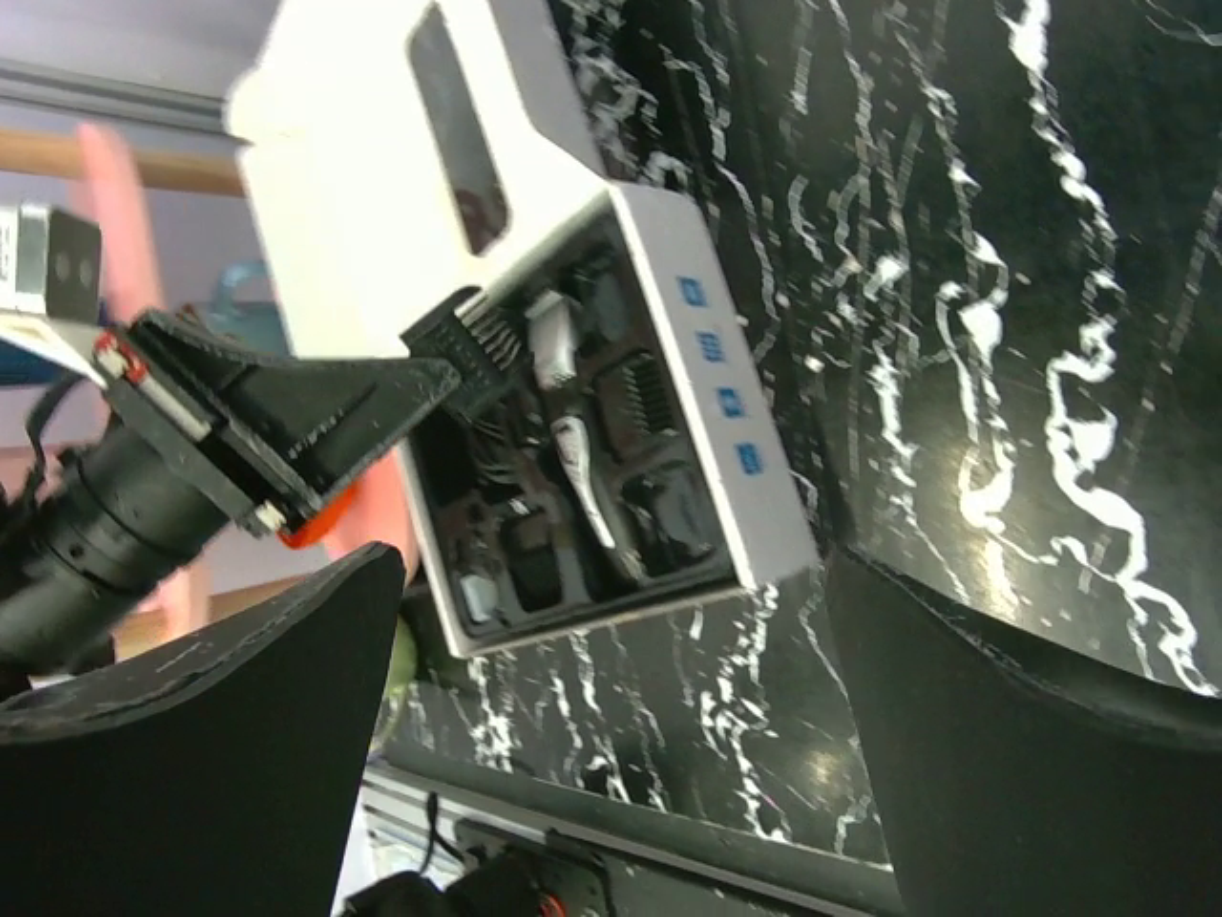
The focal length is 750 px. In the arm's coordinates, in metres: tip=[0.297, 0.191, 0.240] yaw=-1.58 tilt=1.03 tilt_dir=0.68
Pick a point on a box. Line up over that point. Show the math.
Box: pixel (621, 491)
Going straight down, the gripper lands at: (1016, 455)
Error right in the picture ~ -0.182 m
Error up in the picture ~ -0.032 m
Picture right, in the arm's axes = (cos(yaw), sin(yaw)) = (cos(-1.58), sin(-1.58)) = (-0.009, -1.000)
Picture up, in the arm's axes = (-sin(yaw), cos(yaw)) = (1.000, -0.009)
Move = error right * picture right + error up * picture up = -0.182 * (-0.009, -1.000) + (-0.032) * (1.000, -0.009) = (-0.030, 0.182) m
Goal = tip + move = (0.297, 0.191) + (-0.030, 0.182) = (0.267, 0.373) m
Distance to move = sqrt((-0.030)**2 + 0.182**2) = 0.184 m
Lined up to begin with (within 0.02 m)? 0.184 >= 0.02, so no
